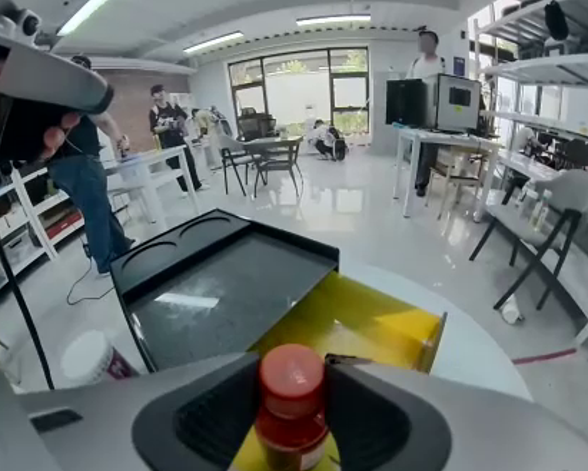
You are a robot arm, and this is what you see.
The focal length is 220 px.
small bottle position in the image: <294, 408>
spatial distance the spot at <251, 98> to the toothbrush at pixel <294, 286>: no toothbrush in view
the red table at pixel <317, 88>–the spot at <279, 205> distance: not in this picture
